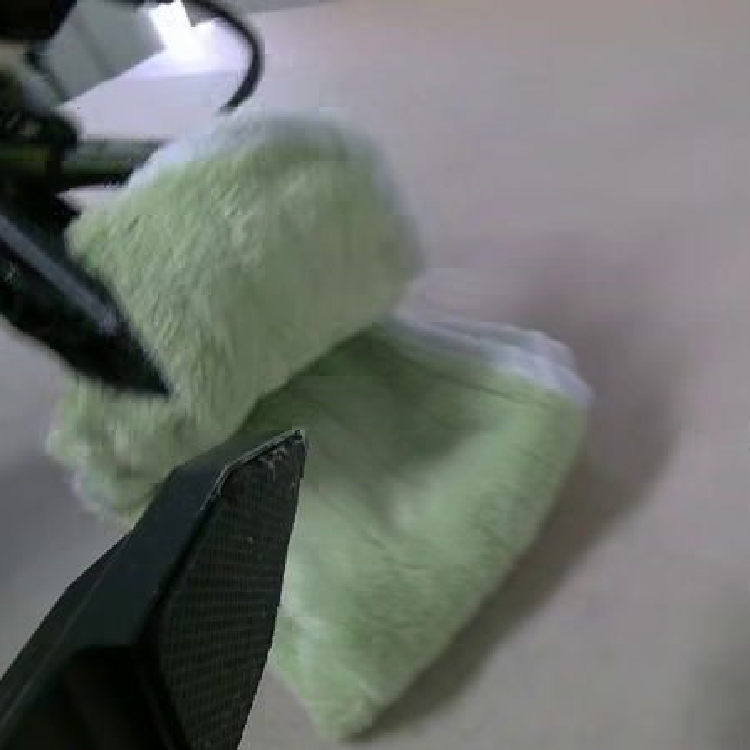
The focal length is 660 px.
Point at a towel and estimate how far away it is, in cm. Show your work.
Location: (257, 255)
Endpoints: (108, 202), (495, 587)
Apparent size = √((495 − 108)² + (587 − 202)²) = 546 px
Real size ≈ 12.2 cm
Distance from the camera = focal length × real size / apparent size = 660 × 12.2 / 546 = 14.7 cm
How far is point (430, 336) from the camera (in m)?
0.202
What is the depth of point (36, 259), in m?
0.144
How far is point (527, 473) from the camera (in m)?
0.170
